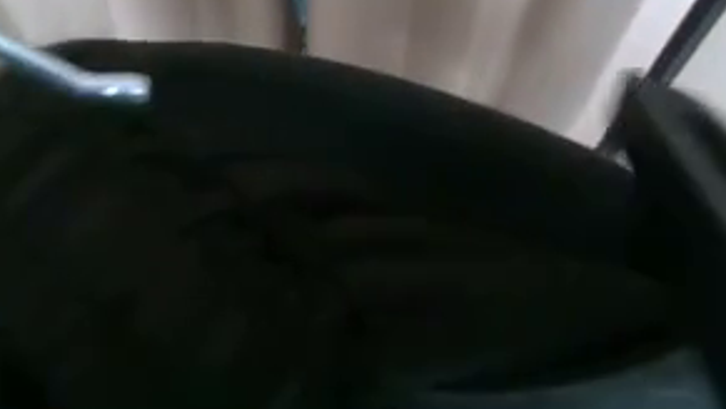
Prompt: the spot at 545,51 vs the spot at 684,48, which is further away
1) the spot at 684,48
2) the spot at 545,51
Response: 2) the spot at 545,51

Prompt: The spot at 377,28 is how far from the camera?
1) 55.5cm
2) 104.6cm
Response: 2) 104.6cm

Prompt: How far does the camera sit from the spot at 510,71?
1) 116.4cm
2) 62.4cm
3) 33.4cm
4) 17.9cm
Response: 1) 116.4cm

